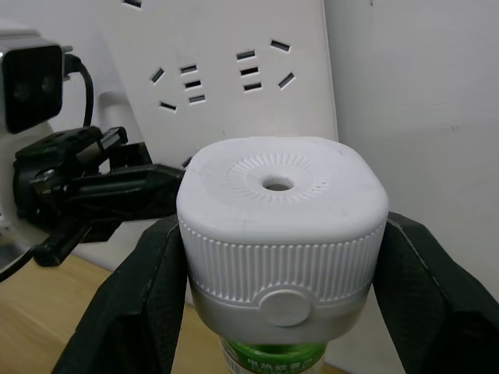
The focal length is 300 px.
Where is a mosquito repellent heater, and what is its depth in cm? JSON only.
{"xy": [282, 227], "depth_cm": 6.7}
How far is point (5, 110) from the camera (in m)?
0.13
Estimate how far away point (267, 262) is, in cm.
6.9
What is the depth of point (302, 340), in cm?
8.0
